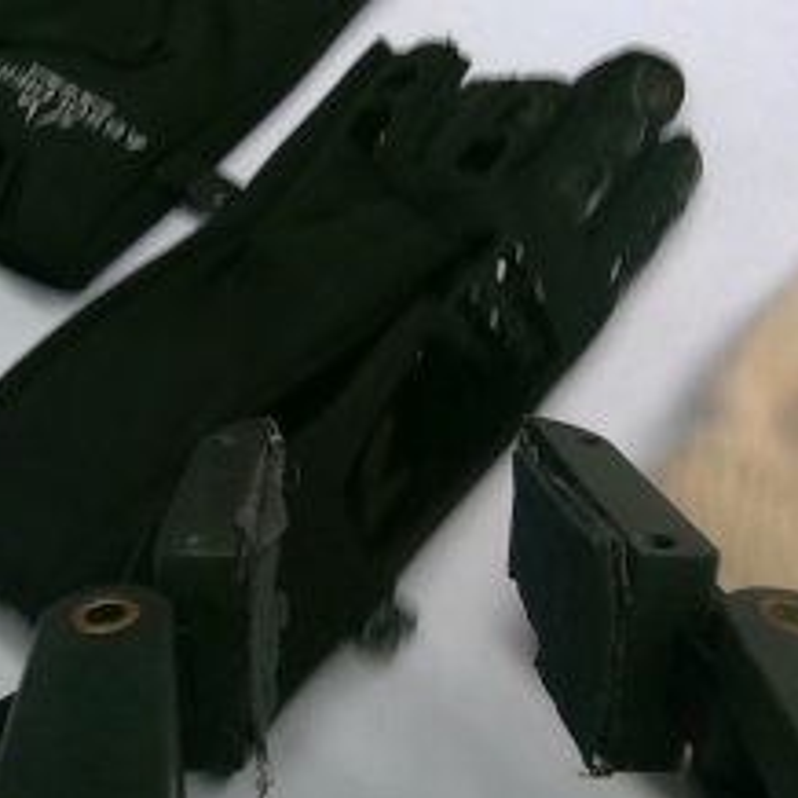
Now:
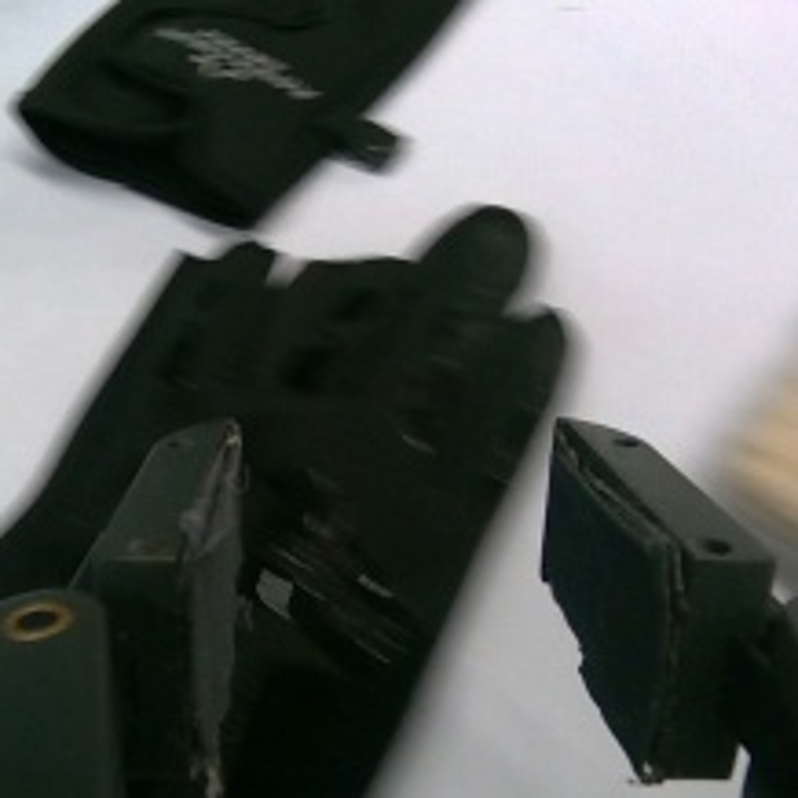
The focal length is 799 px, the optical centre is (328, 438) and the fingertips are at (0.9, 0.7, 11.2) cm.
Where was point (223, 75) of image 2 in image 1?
[49, 121]
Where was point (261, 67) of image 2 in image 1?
[92, 112]
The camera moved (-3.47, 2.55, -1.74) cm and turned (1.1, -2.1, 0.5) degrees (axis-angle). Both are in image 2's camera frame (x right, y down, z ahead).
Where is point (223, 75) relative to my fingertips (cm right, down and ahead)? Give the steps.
Match in image 1: (49, 121)
Lens distortion: small
With the camera's turn undone = (49, 121) rotated by (-1.1, 2.1, -0.5) degrees = (81, 145)
Parallax in x = 81 − 223 = -142 px
Pixels from centre = 81 − 328 = -247 px
Depth = (focal length × move right − pixels from centre × move ahead) ÷ parallax = (799 × (-3.47) − (-247) × (-1.74)) ÷ (-142) = (-2772.53 − 429.78) ÷ (-142) = -3202.31 ÷ (-142) = 22.6 cm
Right of the camera = (x − centre x) × depth ÷ focal length = (223 − 328) × 22.6 ÷ 799 = -3.0 cm
Down from the camera = (y − centre y) × depth ÷ focal length = (75 − 438) × 22.6 ÷ 799 = -10.3 cm
Offset = (right, down, depth) − fingertips = (-3.0, -10.3, 22.6) − (0.9, 0.7, 11.2) = (-3.9, -11.0, 11.4) cm
If I closed now, would that point be between the fingertips? no
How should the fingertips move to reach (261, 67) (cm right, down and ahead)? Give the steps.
Match in image 1: (92, 112)
Lens distortion: small
With the camera's turn undone = (92, 112) rotated by (-1.1, 2.1, -0.5) degrees = (122, 135)
Parallax in x = 122 − 261 = -139 px
Pixels from centre = 122 − 328 = -206 px
Depth = (focal length × move right − pixels from centre × move ahead) ÷ parallax = (799 × (-3.47) − (-206) × (-1.74)) ÷ (-139) = (-2772.53 − 358.44) ÷ (-139) = -3130.97 ÷ (-139) = 22.5 cm
Right of the camera = (x − centre x) × depth ÷ focal length = (261 − 328) × 22.5 ÷ 799 = -1.9 cm
Down from the camera = (y − centre y) × depth ÷ focal length = (67 − 438) × 22.5 ÷ 799 = -10.4 cm
Offset = (right, down, depth) − fingertips = (-1.9, -10.4, 22.5) − (0.9, 0.7, 11.2) = (-2.8, -11.1, 11.3) cm
If I closed now, would that point be between the fingertips? no
